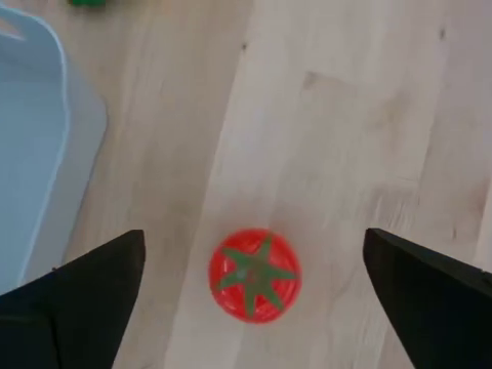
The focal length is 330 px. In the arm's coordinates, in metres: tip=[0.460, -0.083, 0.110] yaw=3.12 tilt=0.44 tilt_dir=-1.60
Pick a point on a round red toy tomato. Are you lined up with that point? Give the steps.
Round red toy tomato: pixel (253, 265)
Where the gripper would land: (240, 231)
Error right in the picture: about 0.006 m
Error up in the picture: about -0.018 m
Picture right, in the arm's axes = (cos(yaw), sin(yaw)) = (cos(3.12), sin(3.12)) = (-1.000, 0.022)
Picture up, in the arm's axes = (-sin(yaw), cos(yaw)) = (-0.022, -1.000)
Move = error right * picture right + error up * picture up = 0.006 * (-1.000, 0.022) + (-0.018) * (-0.022, -1.000) = (-0.006, 0.018) m
New position = tip + move = (0.460, -0.083) + (-0.006, 0.018) = (0.454, -0.065) m
Length of the move = sqrt((-0.006)^2 + 0.018^2) = 0.019 m
Lined up (within 0.02 m)? 0.019 < 0.02, so yes
